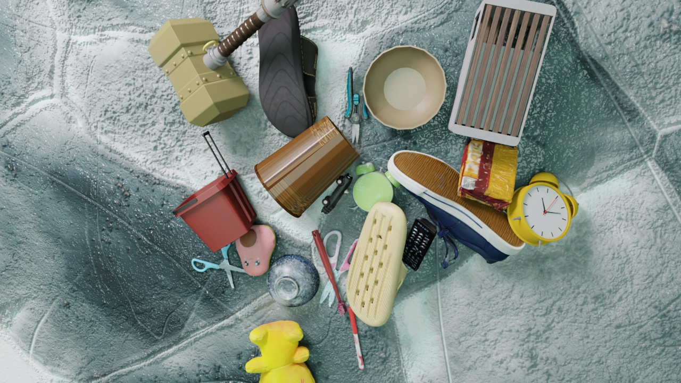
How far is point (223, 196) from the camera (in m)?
0.899
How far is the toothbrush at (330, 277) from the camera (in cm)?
100.8
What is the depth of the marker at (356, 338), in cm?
103.9
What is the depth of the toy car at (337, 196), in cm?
97.6
